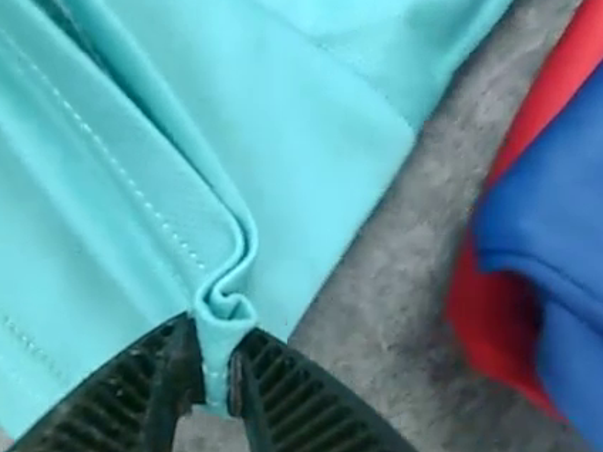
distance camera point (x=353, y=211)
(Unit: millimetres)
around 156 millimetres

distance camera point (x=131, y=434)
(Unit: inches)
around 3.7 inches

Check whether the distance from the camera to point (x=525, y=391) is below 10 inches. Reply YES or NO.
YES

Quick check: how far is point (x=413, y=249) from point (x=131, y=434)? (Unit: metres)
around 0.102 metres

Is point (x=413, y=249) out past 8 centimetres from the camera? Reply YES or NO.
YES

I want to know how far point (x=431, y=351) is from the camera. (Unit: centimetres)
around 18.1 centimetres

